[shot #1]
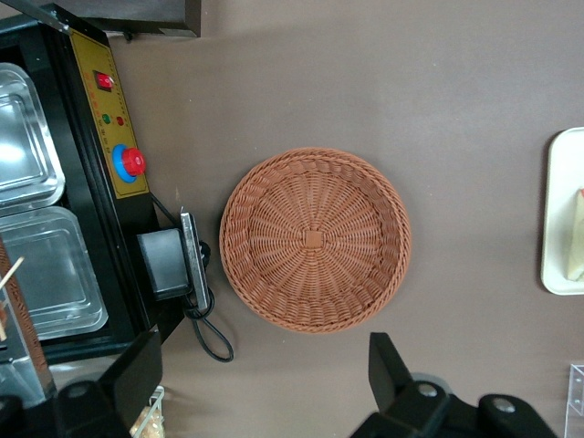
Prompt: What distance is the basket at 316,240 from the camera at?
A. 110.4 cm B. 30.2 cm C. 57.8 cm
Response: C

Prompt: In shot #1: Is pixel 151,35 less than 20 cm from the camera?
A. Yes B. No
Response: B

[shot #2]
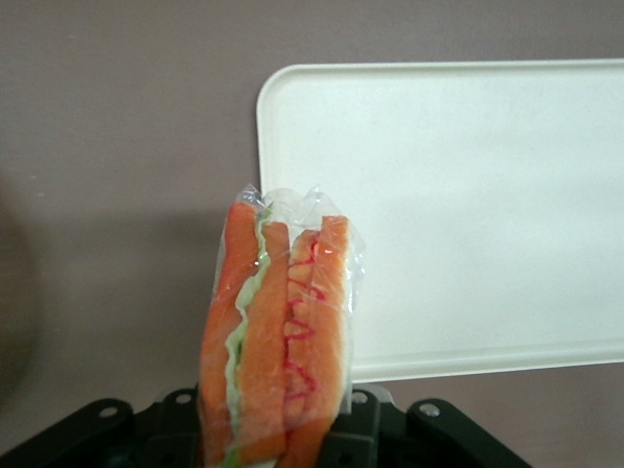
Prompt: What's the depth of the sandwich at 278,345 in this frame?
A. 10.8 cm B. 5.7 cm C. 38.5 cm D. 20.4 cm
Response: A

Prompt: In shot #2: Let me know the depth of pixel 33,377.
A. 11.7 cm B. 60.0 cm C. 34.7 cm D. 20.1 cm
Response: C

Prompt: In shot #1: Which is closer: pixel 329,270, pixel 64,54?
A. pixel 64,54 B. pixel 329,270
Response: A

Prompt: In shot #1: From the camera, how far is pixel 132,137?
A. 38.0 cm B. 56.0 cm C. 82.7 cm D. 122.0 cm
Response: B

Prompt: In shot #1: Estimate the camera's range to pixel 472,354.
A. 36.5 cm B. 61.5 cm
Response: B

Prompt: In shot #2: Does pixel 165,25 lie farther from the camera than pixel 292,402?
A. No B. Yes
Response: B

